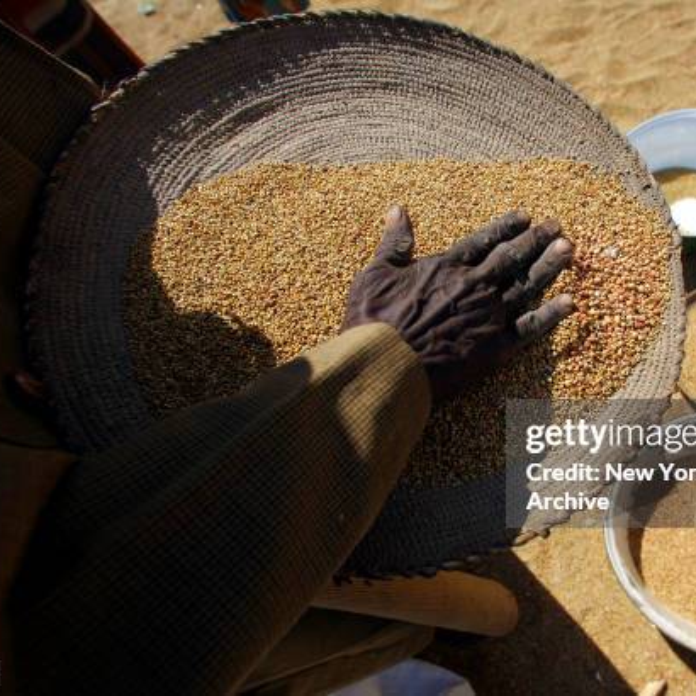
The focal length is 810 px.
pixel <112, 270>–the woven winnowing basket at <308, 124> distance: 198 mm
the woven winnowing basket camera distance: 673 mm
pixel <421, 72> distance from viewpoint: 667 mm
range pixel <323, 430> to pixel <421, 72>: 348 mm
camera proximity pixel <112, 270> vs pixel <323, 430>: pixel <323, 430>
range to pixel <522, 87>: 657 mm
